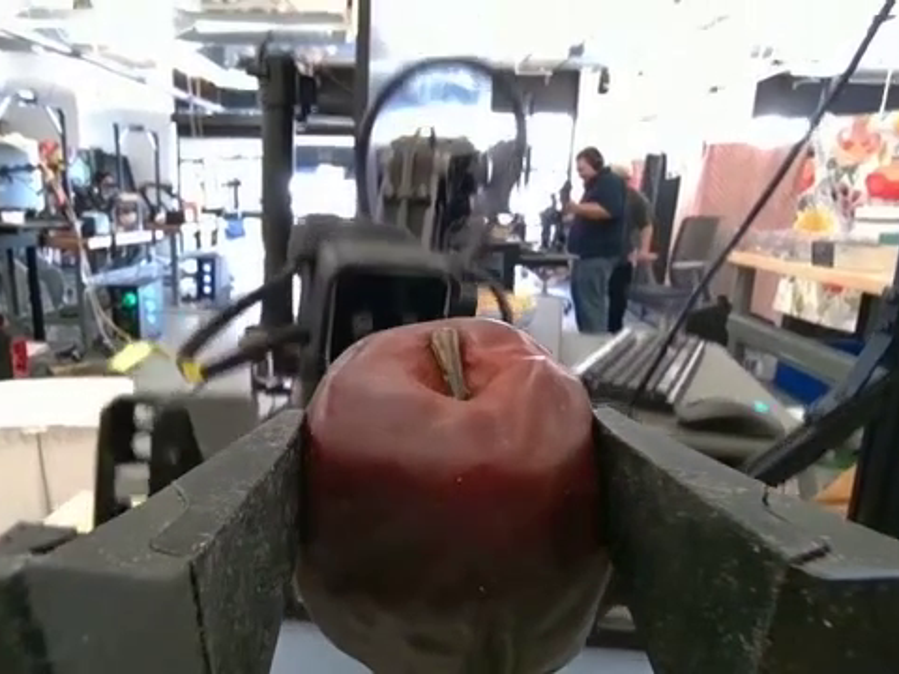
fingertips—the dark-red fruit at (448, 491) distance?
I estimate 1.9 centimetres.
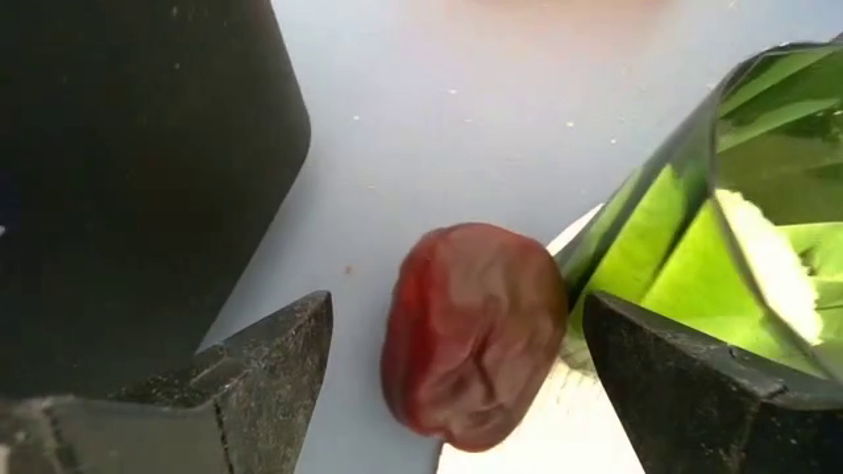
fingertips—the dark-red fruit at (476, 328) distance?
I estimate 1.7 centimetres.
